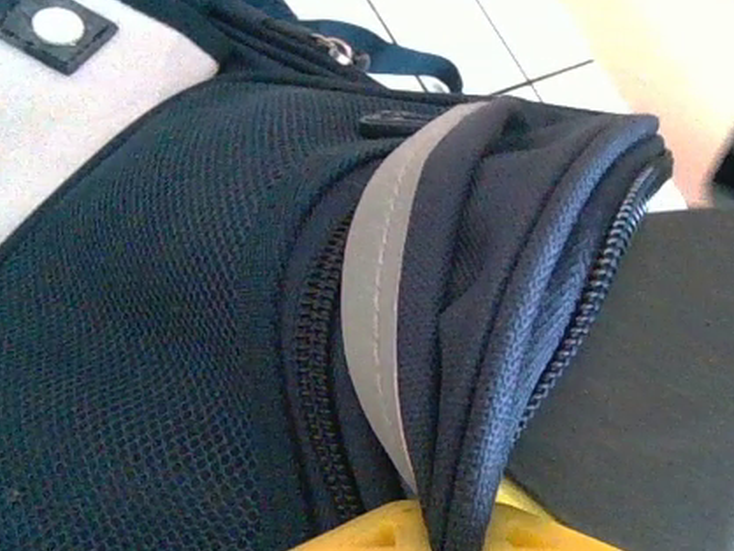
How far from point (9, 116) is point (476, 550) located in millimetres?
191

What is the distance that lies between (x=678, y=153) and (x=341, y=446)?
0.549 metres

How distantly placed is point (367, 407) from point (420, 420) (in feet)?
0.040

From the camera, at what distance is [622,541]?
3.08 inches

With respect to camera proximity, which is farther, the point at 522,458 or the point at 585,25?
the point at 585,25

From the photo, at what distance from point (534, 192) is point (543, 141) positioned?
1.4 cm

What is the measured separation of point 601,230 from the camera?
9.0 centimetres

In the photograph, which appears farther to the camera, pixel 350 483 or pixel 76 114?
pixel 76 114

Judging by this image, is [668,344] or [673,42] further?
[673,42]

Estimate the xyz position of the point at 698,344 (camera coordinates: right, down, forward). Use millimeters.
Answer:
(42, 9, 84)

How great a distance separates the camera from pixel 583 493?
0.081 metres

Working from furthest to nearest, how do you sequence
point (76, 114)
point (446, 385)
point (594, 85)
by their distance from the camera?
point (594, 85), point (76, 114), point (446, 385)

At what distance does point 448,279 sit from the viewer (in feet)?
0.296

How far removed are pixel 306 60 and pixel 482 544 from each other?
204 millimetres

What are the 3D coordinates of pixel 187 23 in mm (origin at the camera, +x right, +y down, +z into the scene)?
(-60, -84, 240)

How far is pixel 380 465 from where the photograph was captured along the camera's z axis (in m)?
0.097

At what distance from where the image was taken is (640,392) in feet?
0.274

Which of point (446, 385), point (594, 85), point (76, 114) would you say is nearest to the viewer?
point (446, 385)

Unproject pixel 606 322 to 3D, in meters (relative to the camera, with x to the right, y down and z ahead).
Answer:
(0.031, 0.006, 0.088)

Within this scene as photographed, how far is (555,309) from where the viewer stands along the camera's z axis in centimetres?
8.4

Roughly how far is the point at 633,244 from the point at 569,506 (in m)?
0.036

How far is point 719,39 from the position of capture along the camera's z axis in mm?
531

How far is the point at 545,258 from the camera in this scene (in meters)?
0.082
